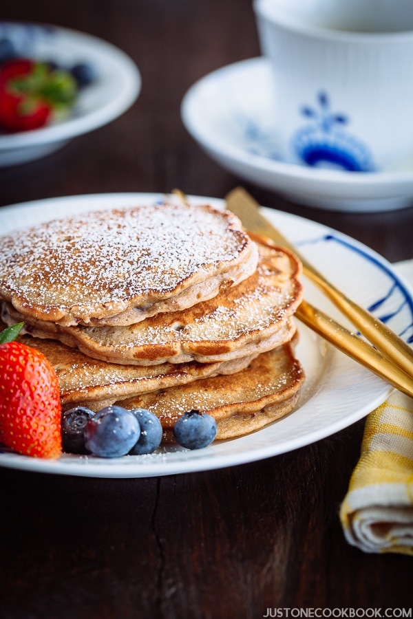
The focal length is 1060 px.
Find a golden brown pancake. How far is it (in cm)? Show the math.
Position in the image: (116, 377)
Edges: (1, 327), (244, 366)
Size in the image = sqrt((244 - 1)**2 + (366 - 327)**2) = 246 px
Physical size ~ 8.6 cm
Depth = focal length * physical size / size in the image = 1060 * 8.6 / 246 = 37.1 cm
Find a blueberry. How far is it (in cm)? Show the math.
Position in the image: (111, 432)
Edges: (86, 447), (136, 419)
Size in the image = sqrt((136 - 86)**2 + (447 - 419)**2) = 57 px
Physical size ~ 1.8 cm
Depth = focal length * physical size / size in the image = 1060 * 1.8 / 57 = 33.5 cm
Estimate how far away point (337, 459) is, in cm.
36.8
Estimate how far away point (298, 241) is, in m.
0.471
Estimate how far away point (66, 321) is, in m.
0.365
